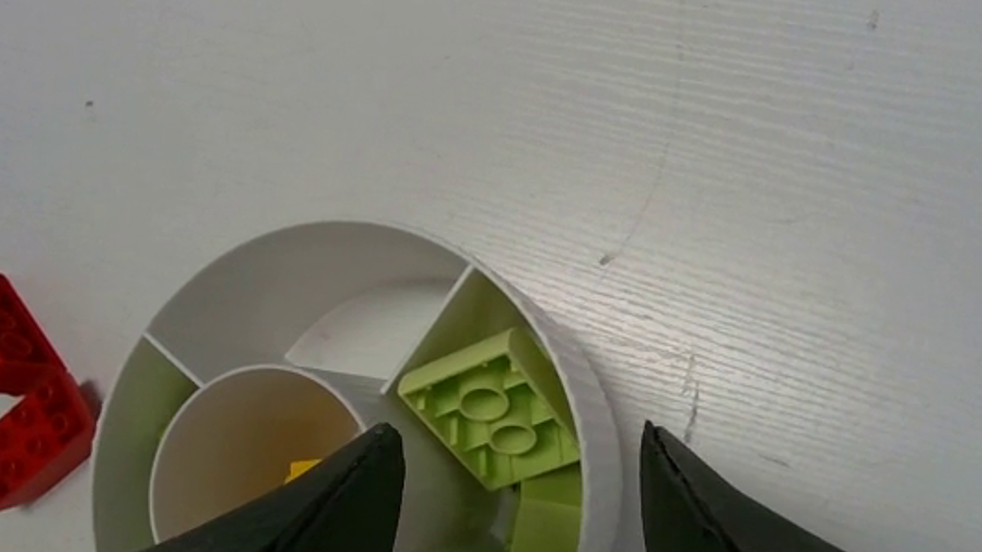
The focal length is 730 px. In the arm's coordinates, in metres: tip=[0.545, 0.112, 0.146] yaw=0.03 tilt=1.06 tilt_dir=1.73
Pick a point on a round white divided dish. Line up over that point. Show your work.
Round white divided dish: pixel (317, 323)
Going straight down, the gripper lands at: (574, 453)
Error right in the image ≈ -0.110 m
Error up in the image ≈ 0.051 m
Image right, in the arm's axes = (cos(yaw), sin(yaw)) = (cos(0.03), sin(0.03)) = (1.000, 0.030)
Image up, in the arm's axes = (-sin(yaw), cos(yaw)) = (-0.030, 1.000)
Move = error right × image right + error up × image up = -0.110 × (1.000, 0.030) + 0.051 × (-0.030, 1.000) = (-0.112, 0.048) m
Target = tip + move = (0.545, 0.112) + (-0.112, 0.048) = (0.433, 0.160) m
Distance to move = √((-0.112)² + 0.048²) = 0.122 m
Lined up to begin with (within 0.02 m)? 0.122 ≥ 0.02, so no
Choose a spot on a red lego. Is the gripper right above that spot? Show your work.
Red lego: pixel (41, 439)
Going straight down, the gripper lands at: (574, 453)
Error right in the image ≈ -0.242 m
Error up in the image ≈ 0.007 m
Image right, in the arm's axes = (cos(yaw), sin(yaw)) = (cos(0.03), sin(0.03)) = (1.000, 0.030)
Image up, in the arm's axes = (-sin(yaw), cos(yaw)) = (-0.030, 1.000)
Move = error right × image right + error up × image up = -0.242 × (1.000, 0.030) + 0.007 × (-0.030, 1.000) = (-0.242, 0.000) m
Target = tip + move = (0.545, 0.112) + (-0.242, 0.000) = (0.303, 0.112) m
Distance to move = √((-0.242)² + 0.000²) = 0.242 m
Lined up (within 0.02 m)? 0.242 ≥ 0.02, so no
